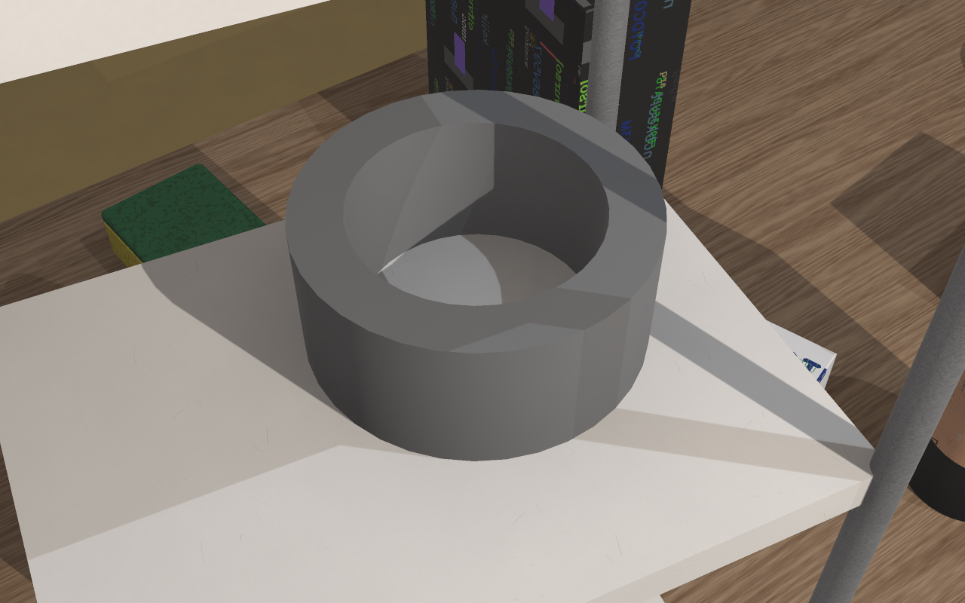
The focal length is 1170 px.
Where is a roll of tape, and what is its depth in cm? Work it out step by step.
Position in the image: (480, 353)
Edges: (299, 305), (664, 242)
Apparent size = √((664 − 299)² + (305 − 242)²) = 370 px
Physical size ≈ 10.3 cm
Depth = focal length × physical size ÷ apparent size = 1170 × 10.3 ÷ 370 = 32.6 cm
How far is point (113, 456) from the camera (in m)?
0.33
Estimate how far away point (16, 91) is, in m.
1.79
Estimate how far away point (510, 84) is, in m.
0.64
